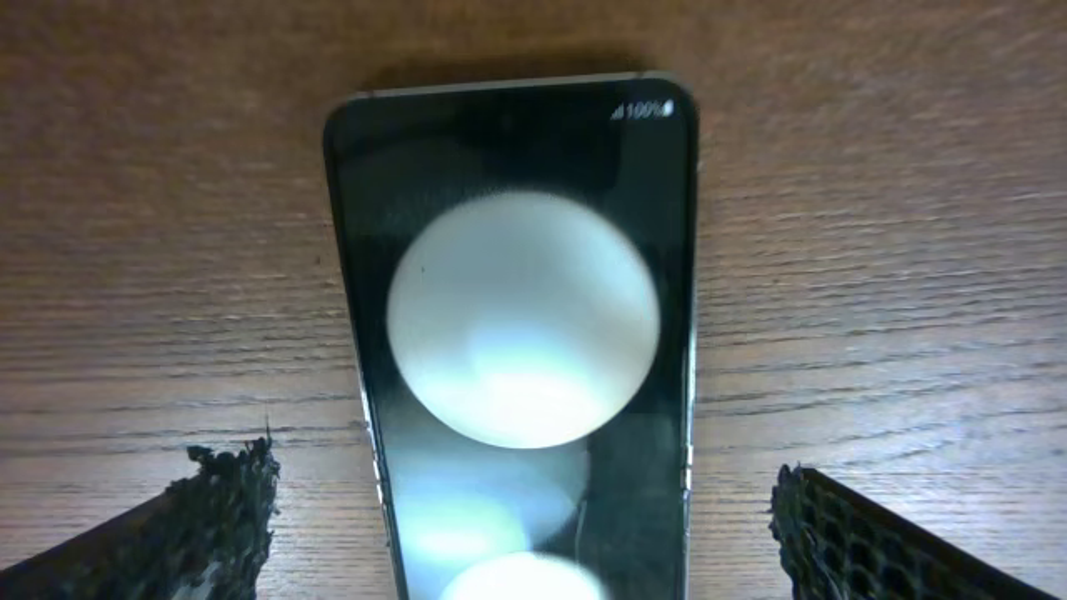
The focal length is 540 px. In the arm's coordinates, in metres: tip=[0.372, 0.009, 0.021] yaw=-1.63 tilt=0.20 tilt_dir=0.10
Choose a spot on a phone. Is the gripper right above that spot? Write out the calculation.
Phone: pixel (512, 184)
Going straight down, the gripper lands at: (533, 430)
Gap right in the picture ≈ -0.004 m
Gap up in the picture ≈ 0.052 m
Picture right, in the arm's axes = (cos(yaw), sin(yaw)) = (cos(-1.63), sin(-1.63)) = (-0.059, -0.998)
Picture up, in the arm's axes = (-sin(yaw), cos(yaw)) = (0.998, -0.059)
Move = gap right × picture right + gap up × picture up = -0.004 × (-0.059, -0.998) + 0.052 × (0.998, -0.059) = (0.052, 0.001) m
Goal = tip + move = (0.372, 0.009) + (0.052, 0.001) = (0.424, 0.010) m
Distance to move = √(0.052² + 0.001²) = 0.052 m
Lined up (within 0.02 m)? 0.052 ≥ 0.02, so no
